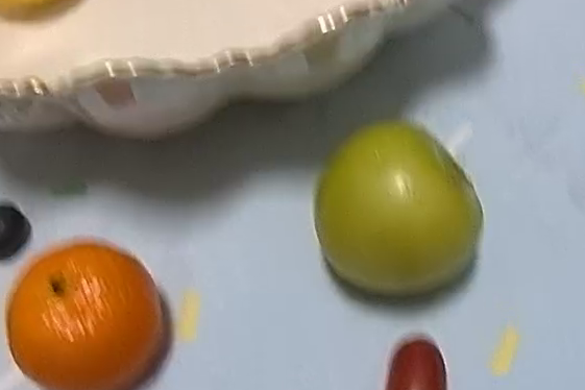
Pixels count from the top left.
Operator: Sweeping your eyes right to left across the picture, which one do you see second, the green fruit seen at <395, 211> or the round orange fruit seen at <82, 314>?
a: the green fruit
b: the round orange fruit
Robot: b
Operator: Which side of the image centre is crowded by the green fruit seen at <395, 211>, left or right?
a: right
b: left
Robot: a
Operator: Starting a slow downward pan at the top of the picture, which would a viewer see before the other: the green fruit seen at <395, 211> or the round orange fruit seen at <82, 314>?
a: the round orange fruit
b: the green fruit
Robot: b
